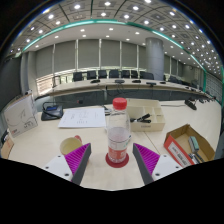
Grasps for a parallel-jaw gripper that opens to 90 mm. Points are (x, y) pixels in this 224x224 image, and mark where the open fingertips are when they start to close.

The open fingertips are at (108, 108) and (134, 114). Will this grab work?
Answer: Yes

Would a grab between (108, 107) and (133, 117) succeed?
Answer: Yes

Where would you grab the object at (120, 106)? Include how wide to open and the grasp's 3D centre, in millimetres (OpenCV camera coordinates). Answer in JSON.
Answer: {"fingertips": [[108, 112], [128, 113]], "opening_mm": 47, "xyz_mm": [15, 4, 202]}

